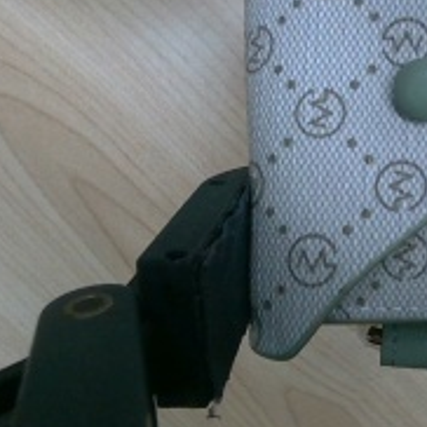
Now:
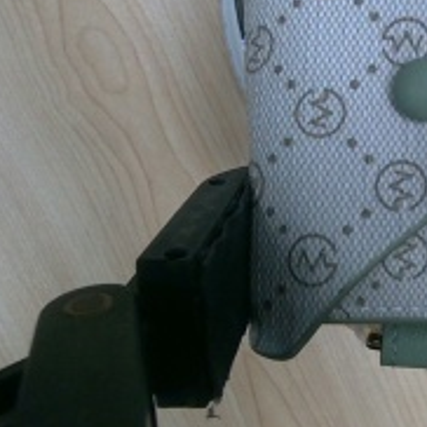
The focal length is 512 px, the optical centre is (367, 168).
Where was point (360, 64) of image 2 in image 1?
moved
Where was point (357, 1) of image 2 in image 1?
moved
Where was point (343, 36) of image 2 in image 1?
moved
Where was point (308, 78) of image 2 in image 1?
moved
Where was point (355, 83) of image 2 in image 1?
moved
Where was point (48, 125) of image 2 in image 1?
out of view
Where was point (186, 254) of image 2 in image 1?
on the gripper
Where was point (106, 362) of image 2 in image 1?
on the gripper
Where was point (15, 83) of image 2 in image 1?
out of view
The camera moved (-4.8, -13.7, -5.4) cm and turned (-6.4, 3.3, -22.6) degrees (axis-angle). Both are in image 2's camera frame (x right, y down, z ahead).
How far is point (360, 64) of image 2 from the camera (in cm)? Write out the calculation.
In image 1: it moved, so can't triangulate
Depth by eye ≈ 8.3 cm
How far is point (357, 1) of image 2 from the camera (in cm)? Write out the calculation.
In image 1: it moved, so can't triangulate
Depth by eye ≈ 8.3 cm
